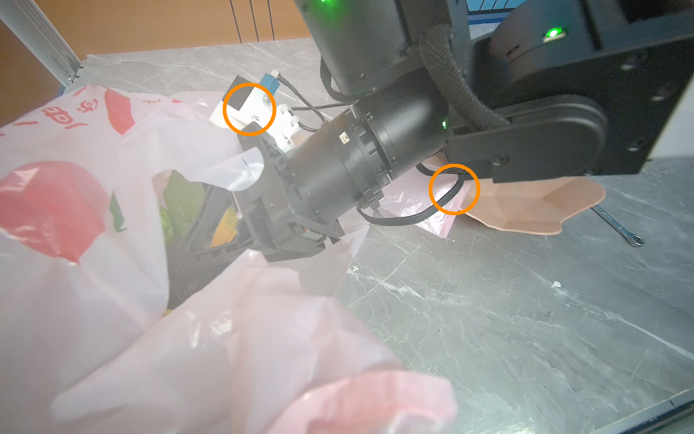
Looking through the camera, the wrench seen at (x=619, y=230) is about 13.6 in away.
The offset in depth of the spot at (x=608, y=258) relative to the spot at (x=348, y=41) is 8.5 in.
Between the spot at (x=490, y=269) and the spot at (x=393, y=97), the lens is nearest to the spot at (x=393, y=97).
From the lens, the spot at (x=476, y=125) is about 4.1 in away.
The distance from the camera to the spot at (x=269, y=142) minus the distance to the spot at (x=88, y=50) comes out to -13.2 in.
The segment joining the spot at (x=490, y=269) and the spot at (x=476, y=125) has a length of 10.2 in.
